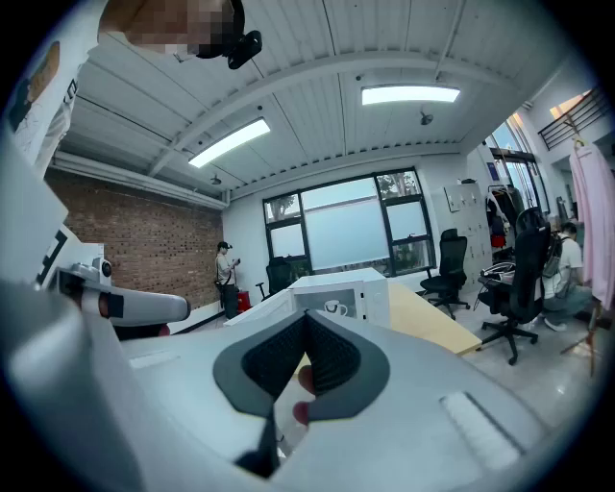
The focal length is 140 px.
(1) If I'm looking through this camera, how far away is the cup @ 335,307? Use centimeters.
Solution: 63.7
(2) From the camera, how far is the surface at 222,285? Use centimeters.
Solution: 240.8
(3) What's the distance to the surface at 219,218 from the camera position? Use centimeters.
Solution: 339.4
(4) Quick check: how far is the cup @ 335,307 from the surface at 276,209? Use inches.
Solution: 120.1
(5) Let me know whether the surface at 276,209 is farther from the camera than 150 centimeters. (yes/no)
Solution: Yes.
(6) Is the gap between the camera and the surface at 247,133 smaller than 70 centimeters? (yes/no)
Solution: No.
